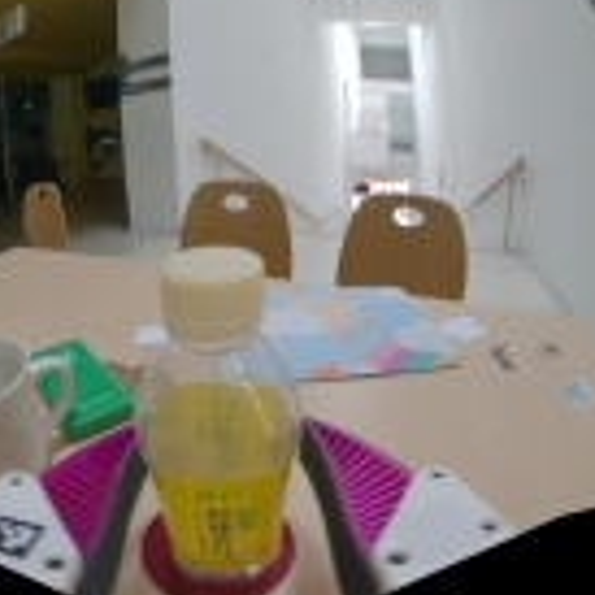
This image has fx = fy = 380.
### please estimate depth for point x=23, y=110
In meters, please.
4.988 m

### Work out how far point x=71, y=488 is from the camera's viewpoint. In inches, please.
3.2 in

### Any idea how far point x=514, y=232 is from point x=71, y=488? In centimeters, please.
362.6 cm

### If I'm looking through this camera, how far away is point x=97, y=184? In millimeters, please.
5861 mm

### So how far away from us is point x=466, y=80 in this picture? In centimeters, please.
362.8 cm

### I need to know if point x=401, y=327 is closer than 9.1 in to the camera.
no

